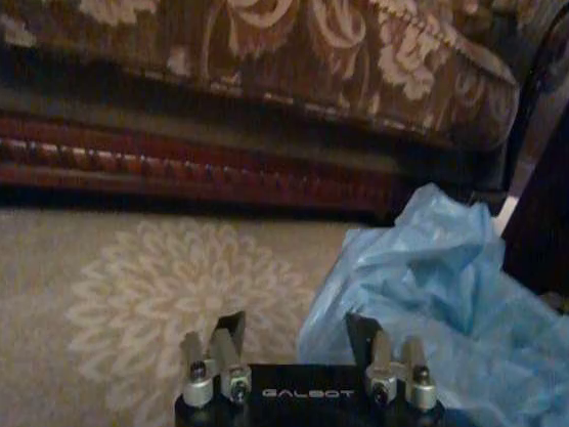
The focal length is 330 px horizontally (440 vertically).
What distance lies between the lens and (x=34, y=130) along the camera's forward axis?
1.655 ft

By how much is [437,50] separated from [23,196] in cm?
88.7

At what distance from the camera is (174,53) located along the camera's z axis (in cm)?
48.2

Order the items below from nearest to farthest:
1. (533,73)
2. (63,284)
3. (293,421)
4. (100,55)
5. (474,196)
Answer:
1. (293,421)
2. (100,55)
3. (63,284)
4. (533,73)
5. (474,196)

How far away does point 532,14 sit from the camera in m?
1.018

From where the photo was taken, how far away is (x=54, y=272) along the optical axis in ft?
1.720

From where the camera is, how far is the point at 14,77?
1.564 ft

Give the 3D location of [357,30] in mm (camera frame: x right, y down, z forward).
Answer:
(137, -258, 626)

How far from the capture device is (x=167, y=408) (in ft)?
1.412

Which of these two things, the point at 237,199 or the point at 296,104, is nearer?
the point at 296,104

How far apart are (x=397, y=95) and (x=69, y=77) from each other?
0.612 m

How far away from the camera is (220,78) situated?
52.7cm

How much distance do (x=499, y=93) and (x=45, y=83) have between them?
1069 millimetres

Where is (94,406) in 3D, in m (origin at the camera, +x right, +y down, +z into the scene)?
(-0.233, 0.177, 0.402)

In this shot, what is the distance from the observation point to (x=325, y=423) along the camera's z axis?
0.384ft

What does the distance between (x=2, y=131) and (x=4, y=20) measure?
0.152m

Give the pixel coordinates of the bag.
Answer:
(450, 295)

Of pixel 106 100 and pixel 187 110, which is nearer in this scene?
pixel 106 100
